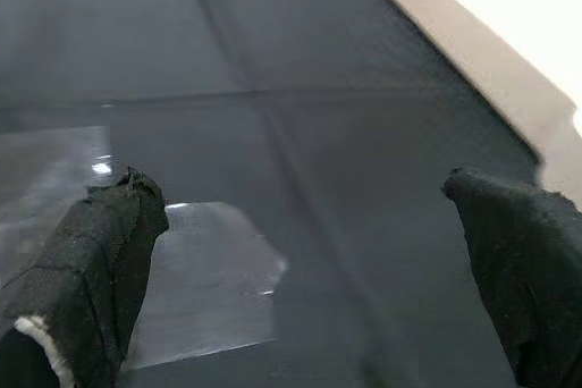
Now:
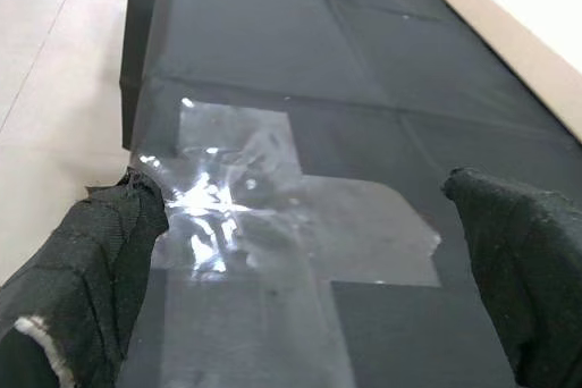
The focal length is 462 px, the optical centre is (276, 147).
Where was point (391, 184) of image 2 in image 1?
[231, 199]
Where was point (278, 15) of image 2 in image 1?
out of view
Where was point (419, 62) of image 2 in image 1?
[292, 26]
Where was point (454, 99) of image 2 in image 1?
[330, 65]
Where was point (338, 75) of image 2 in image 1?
[184, 62]
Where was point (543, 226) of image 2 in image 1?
on the gripper
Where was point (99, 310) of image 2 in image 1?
on the gripper
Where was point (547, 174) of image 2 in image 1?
[435, 141]
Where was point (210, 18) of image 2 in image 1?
[23, 16]
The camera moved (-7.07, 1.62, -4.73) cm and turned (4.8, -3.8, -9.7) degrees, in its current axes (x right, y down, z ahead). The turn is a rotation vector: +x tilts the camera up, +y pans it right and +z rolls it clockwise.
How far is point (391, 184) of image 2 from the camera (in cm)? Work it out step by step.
Match in image 1: (231, 199)
Lens distortion: small
Corrected for the turn = (231, 199) rotated by (-4.8, 3.8, 9.7) degrees = (250, 232)
Parallax in x = 250 - 391 = -141 px
Pixels from centre = 250 - 276 = -26 px
Depth = (focal length * move right - pixels from centre * move ahead) / parallax = (462 * (-7.07) - (-26) * (-4.73)) / (-141) = (-3266.34 - 122.98) / (-141) = -3389.32 / (-141) = 24.0 cm
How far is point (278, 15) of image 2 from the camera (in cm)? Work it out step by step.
Match in image 1: out of view, so can't triangulate
Estimated depth ≈ 36.8 cm
